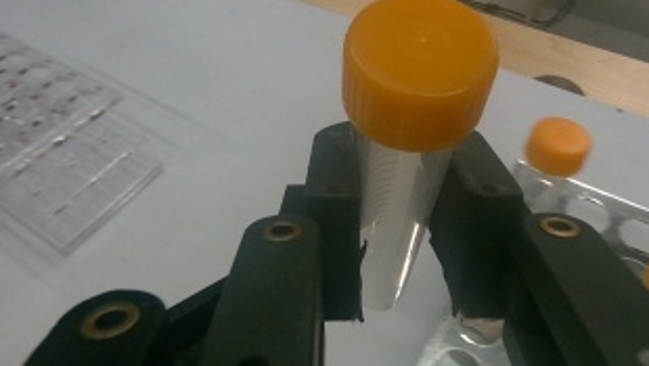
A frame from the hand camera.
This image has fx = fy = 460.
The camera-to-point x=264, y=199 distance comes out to 303 mm.
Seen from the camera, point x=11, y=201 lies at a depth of 315 mm.
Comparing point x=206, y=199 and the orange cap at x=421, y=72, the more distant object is point x=206, y=199.
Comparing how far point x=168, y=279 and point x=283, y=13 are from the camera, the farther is point x=283, y=13.
